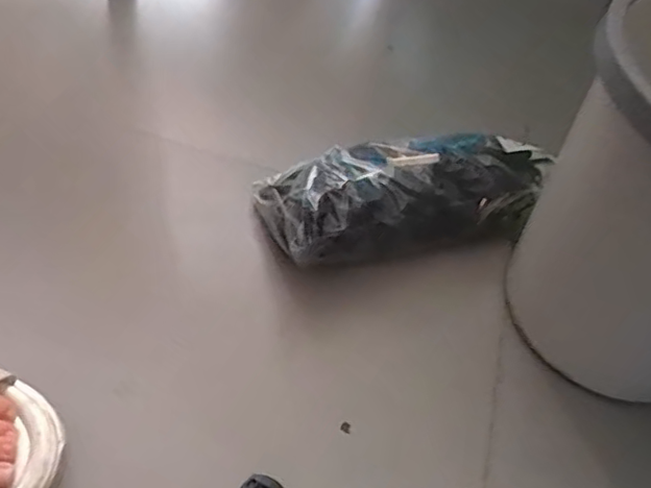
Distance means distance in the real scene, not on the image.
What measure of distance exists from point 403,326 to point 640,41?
28.1 cm

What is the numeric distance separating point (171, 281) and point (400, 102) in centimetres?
85.5

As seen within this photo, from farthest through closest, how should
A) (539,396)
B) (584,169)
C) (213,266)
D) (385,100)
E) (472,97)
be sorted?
(385,100) → (472,97) → (213,266) → (539,396) → (584,169)

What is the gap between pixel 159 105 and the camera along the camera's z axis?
627mm

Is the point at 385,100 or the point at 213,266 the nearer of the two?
the point at 213,266

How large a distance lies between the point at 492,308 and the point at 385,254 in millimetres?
96

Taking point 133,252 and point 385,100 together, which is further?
point 385,100

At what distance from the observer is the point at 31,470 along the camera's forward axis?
0.349 meters

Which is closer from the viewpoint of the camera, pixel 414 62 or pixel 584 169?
pixel 584 169

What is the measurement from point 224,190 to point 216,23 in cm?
93.0

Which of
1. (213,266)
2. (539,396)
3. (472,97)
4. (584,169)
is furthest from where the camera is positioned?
(472,97)

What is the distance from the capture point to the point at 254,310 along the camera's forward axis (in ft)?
1.588

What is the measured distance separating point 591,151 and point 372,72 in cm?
90.1

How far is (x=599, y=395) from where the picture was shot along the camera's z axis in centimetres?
45.8

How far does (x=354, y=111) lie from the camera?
1374 mm

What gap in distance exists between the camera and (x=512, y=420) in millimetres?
446

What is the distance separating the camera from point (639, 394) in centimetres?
44.4

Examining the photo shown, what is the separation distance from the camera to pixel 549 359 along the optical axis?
0.471 m

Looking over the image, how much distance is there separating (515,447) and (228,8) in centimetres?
112.6

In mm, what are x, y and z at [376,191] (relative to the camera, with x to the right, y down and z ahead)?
(37, -39, 468)

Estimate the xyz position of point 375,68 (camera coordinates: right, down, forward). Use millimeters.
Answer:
(97, -344, 1245)

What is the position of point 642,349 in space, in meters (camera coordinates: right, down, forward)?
(0.199, 0.067, 0.400)

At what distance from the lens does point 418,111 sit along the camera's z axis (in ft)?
4.035
